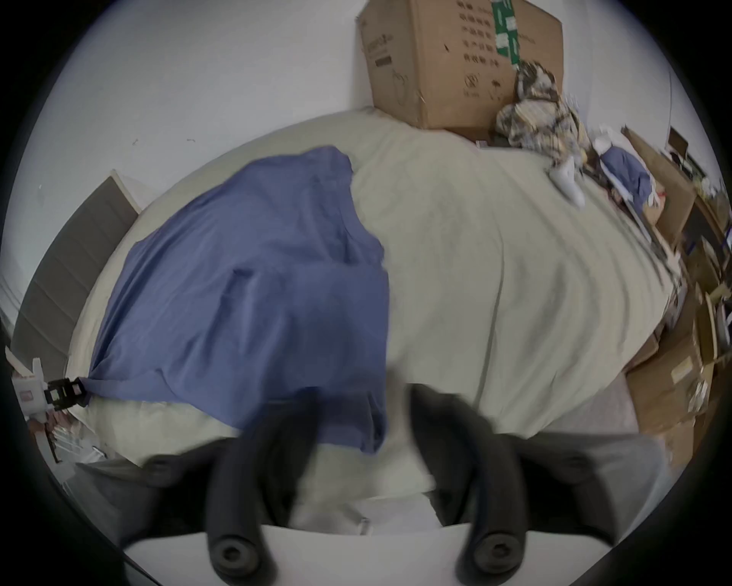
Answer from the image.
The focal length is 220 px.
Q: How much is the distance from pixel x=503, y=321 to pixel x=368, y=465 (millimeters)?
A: 152 mm.
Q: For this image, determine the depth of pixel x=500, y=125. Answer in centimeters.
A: 39.6 cm.
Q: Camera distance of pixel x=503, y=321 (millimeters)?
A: 157 mm.
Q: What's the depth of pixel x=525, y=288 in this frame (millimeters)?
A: 169 mm.
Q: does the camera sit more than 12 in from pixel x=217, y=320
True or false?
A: False.
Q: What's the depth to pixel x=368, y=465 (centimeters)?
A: 11.8 cm.
